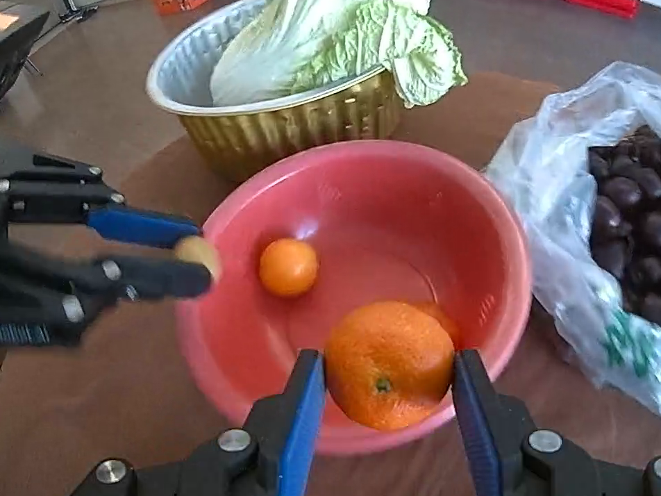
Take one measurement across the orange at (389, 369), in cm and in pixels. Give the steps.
Real size ≈ 3.9 cm
Opposite edges: (389, 301), (389, 429)
Size in the image = 429 − 301 = 128 px
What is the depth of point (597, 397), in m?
0.215
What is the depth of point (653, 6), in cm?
154.5
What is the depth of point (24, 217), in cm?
15.2
